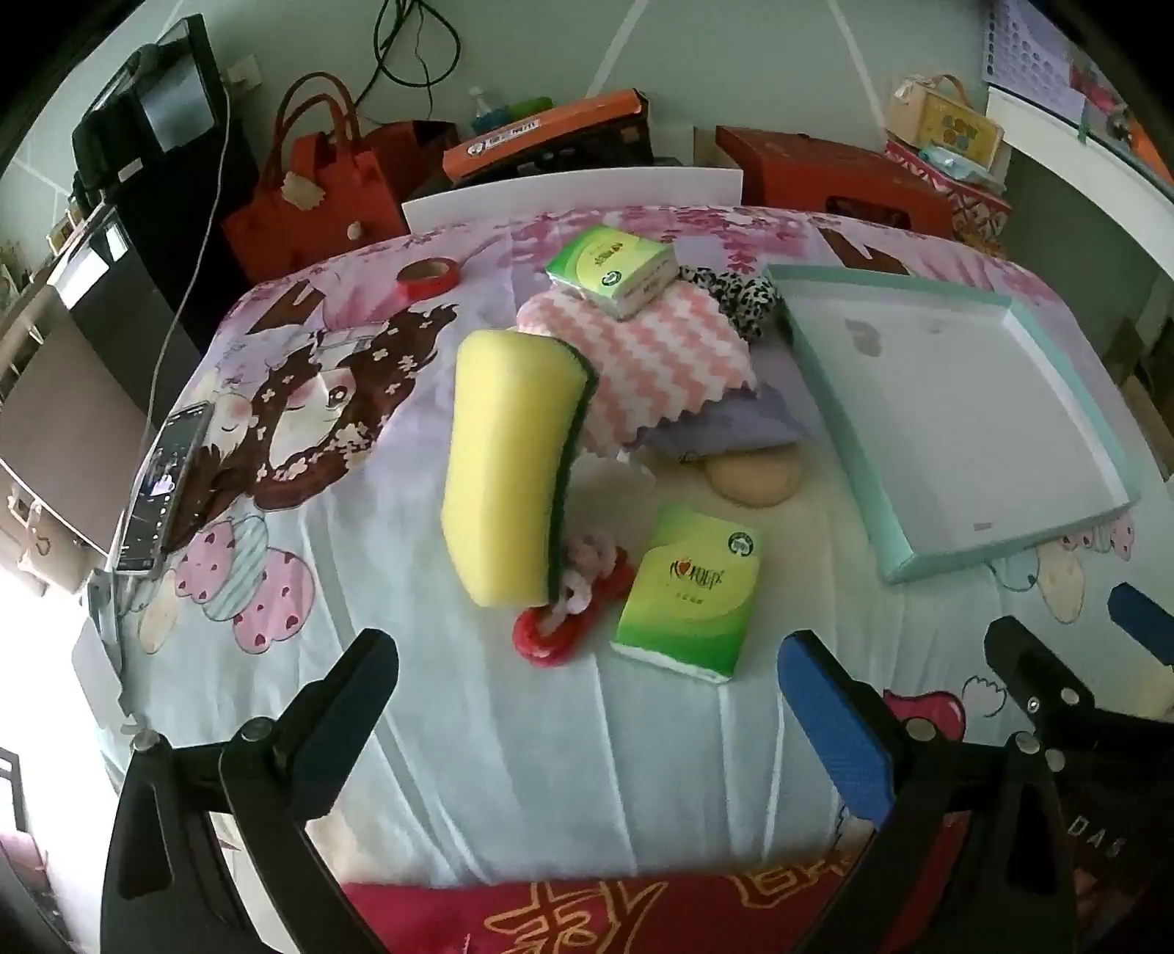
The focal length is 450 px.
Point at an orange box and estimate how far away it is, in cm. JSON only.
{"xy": [789, 170], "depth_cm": 40.7}
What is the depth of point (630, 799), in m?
0.143
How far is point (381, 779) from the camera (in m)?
0.152
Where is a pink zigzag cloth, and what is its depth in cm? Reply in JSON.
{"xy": [679, 356], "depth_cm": 19.6}
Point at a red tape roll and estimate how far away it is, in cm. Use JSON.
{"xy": [422, 279], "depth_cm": 33.1}
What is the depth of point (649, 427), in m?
0.180
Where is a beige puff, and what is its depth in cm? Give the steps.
Position in the image: (760, 478)
Edge pixels: (750, 452), (758, 507)
Apparent size = sqrt((758 - 750)**2 + (507 - 452)**2) = 56 px
Actual size ~ 2.5 cm
Distance from the camera = focal length * actual size / apparent size = 450 * 2.5 / 56 = 20.1 cm
